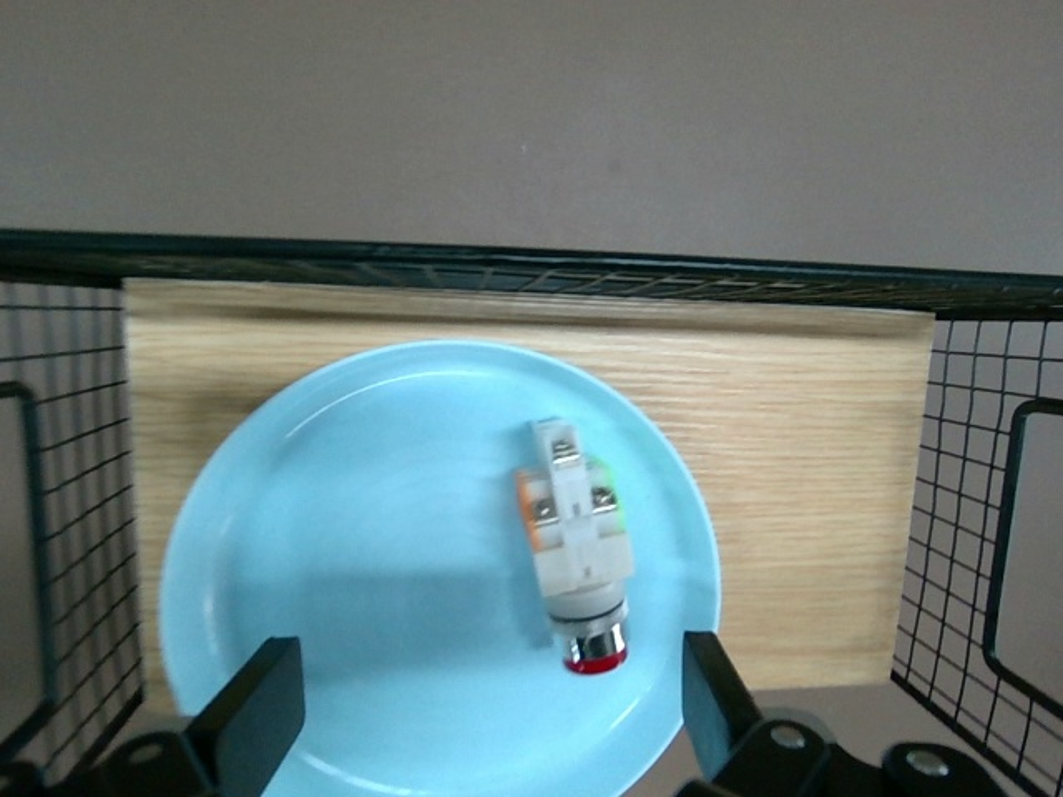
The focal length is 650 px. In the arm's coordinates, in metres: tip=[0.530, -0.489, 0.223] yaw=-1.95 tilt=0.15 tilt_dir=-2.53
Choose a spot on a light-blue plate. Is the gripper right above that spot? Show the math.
Light-blue plate: at (366, 532)
Going straight down, the gripper lands at: (484, 544)
Error right in the image ≈ -0.041 m
Error up in the image ≈ 0.007 m
Image right, in the arm's axes = (cos(yaw), sin(yaw)) = (cos(-1.95), sin(-1.95)) = (-0.370, -0.929)
Image up, in the arm's axes = (-sin(yaw), cos(yaw)) = (0.929, -0.370)
Move = error right × image right + error up × image up = -0.041 × (-0.370, -0.929) + 0.007 × (0.929, -0.370) = (0.022, 0.035) m
Goal = tip + move = (0.530, -0.489) + (0.022, 0.035) = (0.552, -0.454) m
Length of the move = √(0.022² + 0.035²) = 0.041 m
Lined up (within 0.02 m)? 0.041 ≥ 0.02, so no
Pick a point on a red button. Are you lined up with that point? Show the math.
Red button: at (573, 540)
Going straight down, the gripper lands at: (484, 544)
Error right in the image ≈ 0.027 m
Error up in the image ≈ 0.014 m
Image right, in the arm's axes = (cos(yaw), sin(yaw)) = (cos(-1.95), sin(-1.95)) = (-0.370, -0.929)
Image up, in the arm's axes = (-sin(yaw), cos(yaw)) = (0.929, -0.370)
Move = error right × image right + error up × image up = 0.027 × (-0.370, -0.929) + 0.014 × (0.929, -0.370) = (0.003, -0.030) m
Goal = tip + move = (0.530, -0.489) + (0.003, -0.030) = (0.533, -0.519) m
Length of the move = √(0.003² + (-0.030)²) = 0.030 m
Lined up (within 0.02 m)? 0.030 ≥ 0.02, so no
